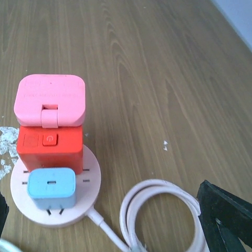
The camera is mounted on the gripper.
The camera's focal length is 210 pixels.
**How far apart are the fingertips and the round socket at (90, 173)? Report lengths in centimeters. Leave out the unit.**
14.2

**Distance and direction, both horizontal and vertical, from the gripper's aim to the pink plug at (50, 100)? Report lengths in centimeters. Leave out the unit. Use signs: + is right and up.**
(-4.8, +0.9)

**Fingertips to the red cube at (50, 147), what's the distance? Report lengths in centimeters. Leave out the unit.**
10.0

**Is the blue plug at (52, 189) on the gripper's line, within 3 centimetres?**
No

